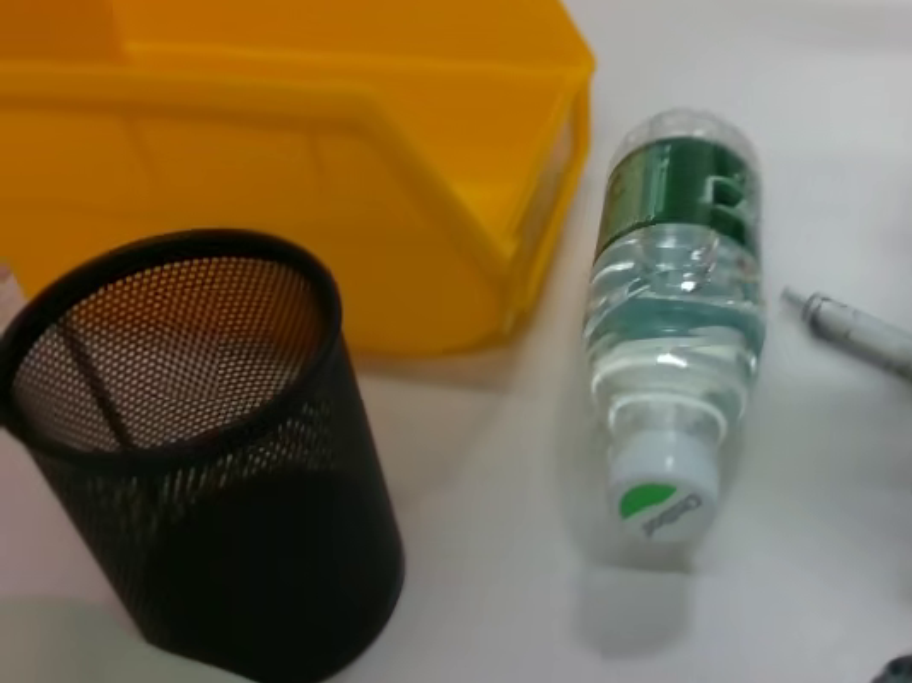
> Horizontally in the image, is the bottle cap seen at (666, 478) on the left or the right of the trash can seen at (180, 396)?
right
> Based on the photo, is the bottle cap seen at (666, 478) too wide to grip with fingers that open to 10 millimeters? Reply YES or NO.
YES
